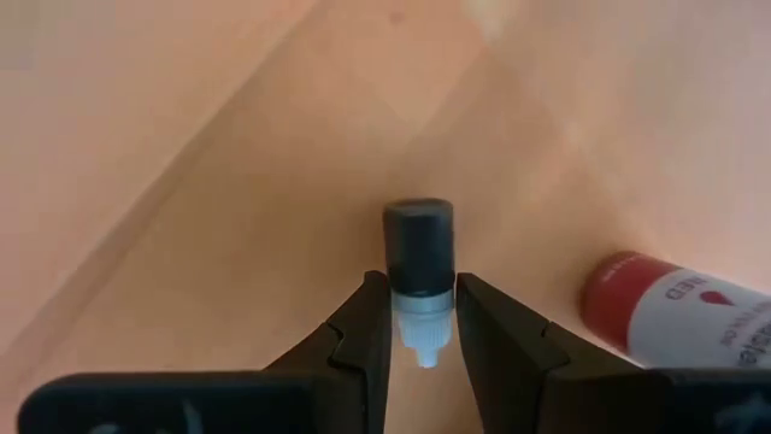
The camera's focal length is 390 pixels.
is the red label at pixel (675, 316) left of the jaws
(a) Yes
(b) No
b
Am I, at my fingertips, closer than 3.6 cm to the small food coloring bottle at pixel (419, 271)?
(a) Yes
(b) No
a
